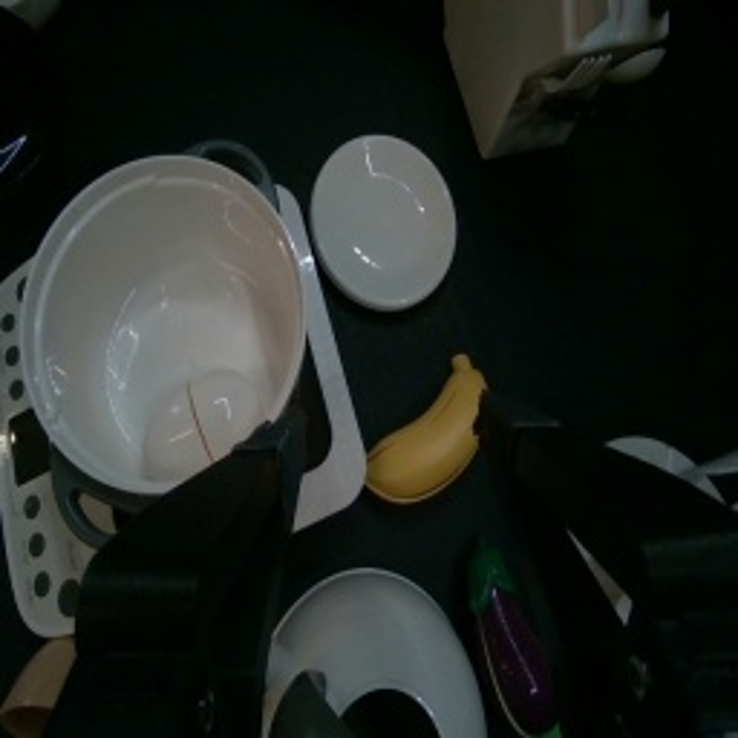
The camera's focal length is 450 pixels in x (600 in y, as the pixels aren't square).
- What's the z-distance of the point at (454, 171) from the camera?
- 344 millimetres.
- For this image, determine the depth of the point at (676, 376).
- 329 millimetres.
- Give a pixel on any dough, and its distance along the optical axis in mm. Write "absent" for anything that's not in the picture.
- absent
- Determine whether the yellow banana is positioned at a distance of less than 400 millimetres from the camera. Write "absent" for anything that's not in the picture.
- Yep.
- how far away is the aubergine from the camera in this shot
Write "absent" for anything that's not in the picture.
- 233 millimetres.
- Locate a small white plate and estimate the distance from the camera (mm). Write "absent" for anything that's not in the picture.
- (384, 217), 314 millimetres
